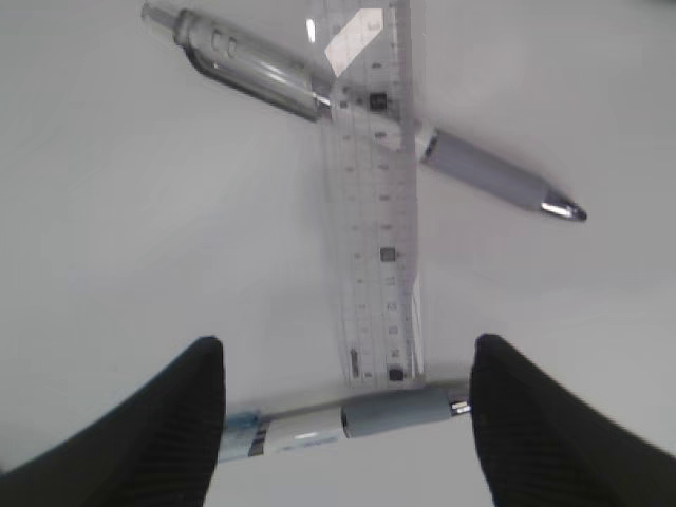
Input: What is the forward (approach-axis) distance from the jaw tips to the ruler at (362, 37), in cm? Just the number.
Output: 5.9
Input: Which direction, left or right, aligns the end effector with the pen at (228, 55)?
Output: left
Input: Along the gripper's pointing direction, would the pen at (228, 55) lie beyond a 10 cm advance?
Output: Nope
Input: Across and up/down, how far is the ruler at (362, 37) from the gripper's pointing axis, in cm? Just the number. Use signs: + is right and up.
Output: 0.4, 7.3
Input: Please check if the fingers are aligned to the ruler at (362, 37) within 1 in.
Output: Nope
